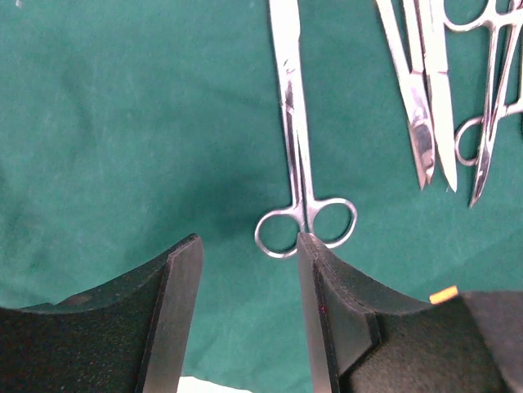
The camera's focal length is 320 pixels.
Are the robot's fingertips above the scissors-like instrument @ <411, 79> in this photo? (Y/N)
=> N
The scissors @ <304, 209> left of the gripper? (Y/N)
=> N
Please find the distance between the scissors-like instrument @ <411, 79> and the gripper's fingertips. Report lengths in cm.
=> 11
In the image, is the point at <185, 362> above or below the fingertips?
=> below
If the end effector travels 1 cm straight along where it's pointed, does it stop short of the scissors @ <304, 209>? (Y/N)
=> Y
